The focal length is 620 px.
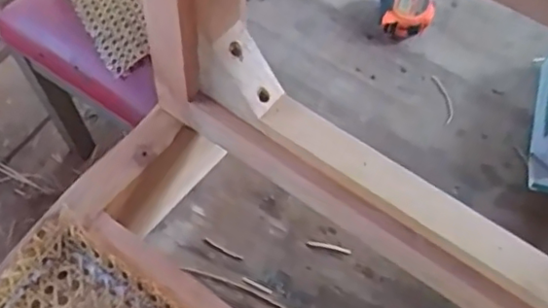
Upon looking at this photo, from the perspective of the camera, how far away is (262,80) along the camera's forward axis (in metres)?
0.46

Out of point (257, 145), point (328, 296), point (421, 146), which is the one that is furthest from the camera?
point (421, 146)

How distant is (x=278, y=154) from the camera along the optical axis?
46.1cm

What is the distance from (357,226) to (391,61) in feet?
1.02

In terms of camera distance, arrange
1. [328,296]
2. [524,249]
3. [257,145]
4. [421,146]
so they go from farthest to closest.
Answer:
1. [421,146]
2. [328,296]
3. [257,145]
4. [524,249]

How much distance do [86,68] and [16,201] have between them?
0.56 metres

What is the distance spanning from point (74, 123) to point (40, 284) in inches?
34.50

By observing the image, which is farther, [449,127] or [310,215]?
[449,127]

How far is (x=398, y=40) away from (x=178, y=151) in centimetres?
31.8

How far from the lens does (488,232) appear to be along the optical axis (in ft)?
1.38

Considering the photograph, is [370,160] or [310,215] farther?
[310,215]

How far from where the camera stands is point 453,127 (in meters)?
0.67

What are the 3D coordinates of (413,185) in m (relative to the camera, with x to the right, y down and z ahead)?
(0.099, 0.022, 0.438)

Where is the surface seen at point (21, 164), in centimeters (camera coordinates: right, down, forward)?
(-55.5, 2.4, 137.5)

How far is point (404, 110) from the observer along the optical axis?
26.47 inches

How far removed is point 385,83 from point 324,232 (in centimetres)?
19.2

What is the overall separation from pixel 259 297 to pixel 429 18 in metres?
0.36

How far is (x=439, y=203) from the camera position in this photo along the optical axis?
43.1 centimetres

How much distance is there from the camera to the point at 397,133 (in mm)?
663

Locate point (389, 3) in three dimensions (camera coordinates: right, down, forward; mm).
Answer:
(134, -175, 718)

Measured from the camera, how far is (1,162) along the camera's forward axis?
1.38 m

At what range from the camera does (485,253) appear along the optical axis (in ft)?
1.37

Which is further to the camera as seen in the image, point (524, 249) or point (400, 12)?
point (400, 12)
